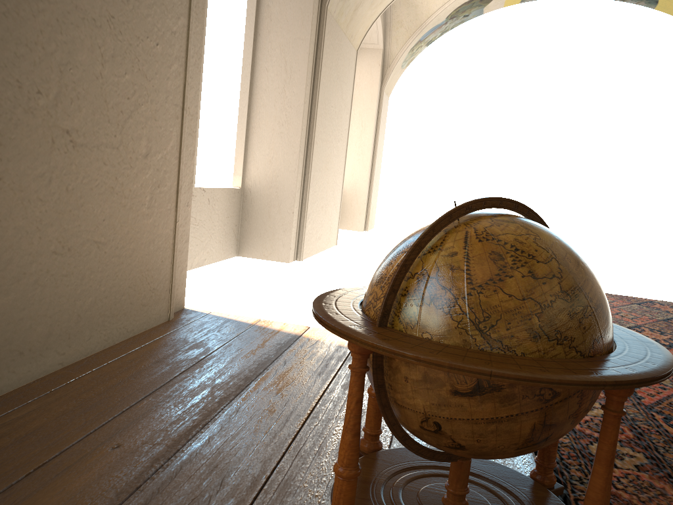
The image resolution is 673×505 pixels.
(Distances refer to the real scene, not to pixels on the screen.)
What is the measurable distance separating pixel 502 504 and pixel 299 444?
1.21 m

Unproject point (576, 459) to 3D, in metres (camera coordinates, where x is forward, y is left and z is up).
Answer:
(3.29, -1.35, -1.11)

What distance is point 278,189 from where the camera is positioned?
951 centimetres

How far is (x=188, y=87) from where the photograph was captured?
17.0 feet

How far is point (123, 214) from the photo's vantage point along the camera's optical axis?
440 centimetres

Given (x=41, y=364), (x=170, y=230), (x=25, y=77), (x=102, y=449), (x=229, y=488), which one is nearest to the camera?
(x=229, y=488)

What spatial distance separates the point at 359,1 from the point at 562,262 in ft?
33.6

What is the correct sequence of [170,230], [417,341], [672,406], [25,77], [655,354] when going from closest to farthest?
[417,341], [655,354], [25,77], [672,406], [170,230]

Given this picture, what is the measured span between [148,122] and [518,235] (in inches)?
139

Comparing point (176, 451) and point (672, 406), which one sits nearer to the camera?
point (176, 451)

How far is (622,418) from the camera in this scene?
4.03m

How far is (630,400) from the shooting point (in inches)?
175

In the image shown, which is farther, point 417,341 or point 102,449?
point 102,449

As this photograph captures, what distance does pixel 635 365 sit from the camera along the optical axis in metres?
1.76

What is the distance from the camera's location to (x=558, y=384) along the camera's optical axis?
1567 mm

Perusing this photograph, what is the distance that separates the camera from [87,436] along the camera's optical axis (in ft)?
9.88

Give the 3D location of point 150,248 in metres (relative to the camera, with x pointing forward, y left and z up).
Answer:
(4.88, 1.56, 0.13)

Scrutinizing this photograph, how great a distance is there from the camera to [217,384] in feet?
12.8

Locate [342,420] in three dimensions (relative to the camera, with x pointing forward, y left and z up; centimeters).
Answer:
(357, -4, -96)

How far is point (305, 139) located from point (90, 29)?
5985 mm

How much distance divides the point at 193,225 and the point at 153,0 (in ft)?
12.7

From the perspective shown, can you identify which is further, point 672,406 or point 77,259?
point 672,406

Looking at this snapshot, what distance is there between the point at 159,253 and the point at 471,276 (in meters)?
3.77
